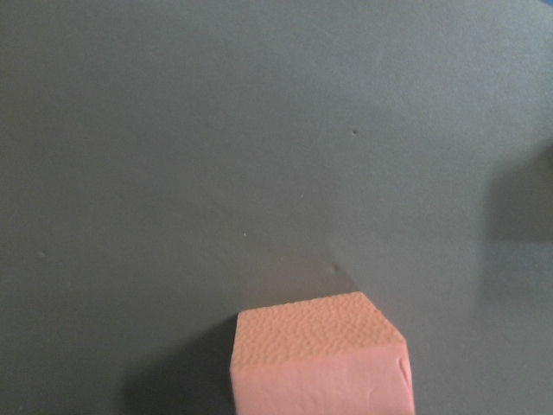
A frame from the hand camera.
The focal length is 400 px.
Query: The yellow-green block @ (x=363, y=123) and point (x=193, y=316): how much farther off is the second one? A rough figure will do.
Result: I don't see any yellow-green block in this image.
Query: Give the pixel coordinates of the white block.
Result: This photo doesn't show any white block.
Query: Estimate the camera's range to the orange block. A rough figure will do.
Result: 0.13 m
